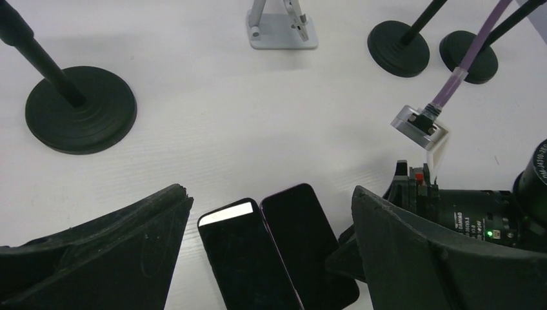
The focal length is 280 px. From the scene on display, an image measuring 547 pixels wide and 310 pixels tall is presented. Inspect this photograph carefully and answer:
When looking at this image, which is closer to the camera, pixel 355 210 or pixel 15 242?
pixel 355 210

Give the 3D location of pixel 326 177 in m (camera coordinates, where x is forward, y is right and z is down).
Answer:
(0.368, 0.064, 0.025)

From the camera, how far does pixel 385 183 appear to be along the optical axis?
0.385 meters

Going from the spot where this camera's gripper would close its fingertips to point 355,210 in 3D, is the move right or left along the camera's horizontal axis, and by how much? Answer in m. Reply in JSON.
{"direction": "right", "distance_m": 0.044}

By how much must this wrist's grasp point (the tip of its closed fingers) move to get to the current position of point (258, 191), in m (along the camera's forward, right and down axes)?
(0.192, -0.018, 0.024)

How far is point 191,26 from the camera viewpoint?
0.410 metres

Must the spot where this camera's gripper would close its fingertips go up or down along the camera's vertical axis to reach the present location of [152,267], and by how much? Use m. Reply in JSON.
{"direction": "down", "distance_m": 0.026}

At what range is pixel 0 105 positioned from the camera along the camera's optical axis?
31.4cm

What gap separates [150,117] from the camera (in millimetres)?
346

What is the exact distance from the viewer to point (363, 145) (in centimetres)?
39.9

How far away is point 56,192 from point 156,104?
0.476 feet

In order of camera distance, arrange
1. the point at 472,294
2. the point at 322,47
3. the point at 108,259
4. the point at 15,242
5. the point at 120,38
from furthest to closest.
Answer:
the point at 322,47 → the point at 120,38 → the point at 15,242 → the point at 108,259 → the point at 472,294

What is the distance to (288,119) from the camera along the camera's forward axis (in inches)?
15.27

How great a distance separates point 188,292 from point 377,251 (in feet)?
0.800

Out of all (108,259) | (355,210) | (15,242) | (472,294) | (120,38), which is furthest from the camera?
(120,38)

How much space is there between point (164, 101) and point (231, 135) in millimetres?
96

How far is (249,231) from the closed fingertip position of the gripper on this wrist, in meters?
0.179

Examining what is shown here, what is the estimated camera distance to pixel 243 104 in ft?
1.250

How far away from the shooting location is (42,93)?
12.22 inches

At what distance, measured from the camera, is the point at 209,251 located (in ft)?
0.976

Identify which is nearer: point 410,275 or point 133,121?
point 410,275

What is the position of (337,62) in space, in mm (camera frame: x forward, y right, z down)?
(446, 97, -152)

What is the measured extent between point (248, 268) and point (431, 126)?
227mm

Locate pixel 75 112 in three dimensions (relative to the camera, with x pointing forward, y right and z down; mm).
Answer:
(311, -226, -52)

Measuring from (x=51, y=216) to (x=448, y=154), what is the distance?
0.521 meters

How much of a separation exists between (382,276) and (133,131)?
0.323 metres

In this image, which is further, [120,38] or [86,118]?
[120,38]
